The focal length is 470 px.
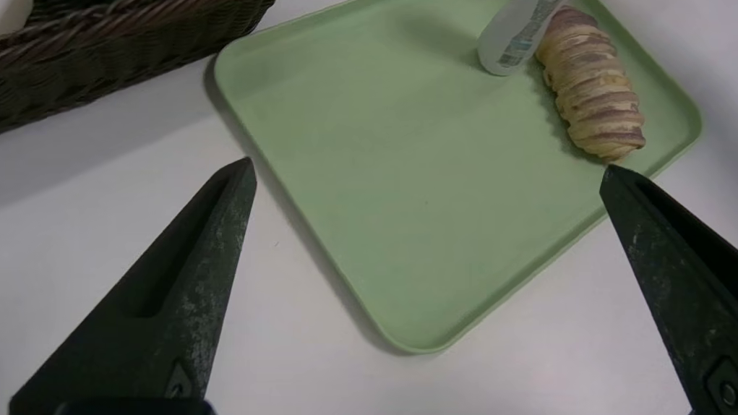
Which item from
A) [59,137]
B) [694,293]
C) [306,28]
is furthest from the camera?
[306,28]

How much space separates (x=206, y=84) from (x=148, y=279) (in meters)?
0.296

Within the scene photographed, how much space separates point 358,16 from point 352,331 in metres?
0.262

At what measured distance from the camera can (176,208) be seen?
12.19 inches

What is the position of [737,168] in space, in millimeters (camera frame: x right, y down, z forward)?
(350, -37, 419)

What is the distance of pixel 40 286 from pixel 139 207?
6.8 centimetres

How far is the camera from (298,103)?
0.353 meters

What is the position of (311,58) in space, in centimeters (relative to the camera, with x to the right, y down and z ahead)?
(-4.6, -12.0, 37.2)

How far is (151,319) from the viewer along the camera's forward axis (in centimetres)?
7.6

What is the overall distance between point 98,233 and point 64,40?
0.117 m

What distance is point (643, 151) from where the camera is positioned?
0.401 meters

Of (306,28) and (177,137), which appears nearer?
(177,137)

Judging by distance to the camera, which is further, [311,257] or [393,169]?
[393,169]

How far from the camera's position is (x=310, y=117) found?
0.351 metres

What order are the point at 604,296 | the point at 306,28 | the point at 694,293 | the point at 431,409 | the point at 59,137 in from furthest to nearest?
the point at 306,28 → the point at 604,296 → the point at 59,137 → the point at 431,409 → the point at 694,293

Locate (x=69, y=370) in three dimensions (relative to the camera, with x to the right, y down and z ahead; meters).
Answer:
(-0.042, 0.023, 0.068)

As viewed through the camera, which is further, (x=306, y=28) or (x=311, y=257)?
(x=306, y=28)

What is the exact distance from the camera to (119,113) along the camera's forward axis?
328 mm

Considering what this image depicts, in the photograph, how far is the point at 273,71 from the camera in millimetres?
360

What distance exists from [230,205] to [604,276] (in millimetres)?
326

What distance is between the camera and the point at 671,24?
1.587 feet

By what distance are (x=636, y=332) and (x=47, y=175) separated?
41.8cm

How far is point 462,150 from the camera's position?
0.365m
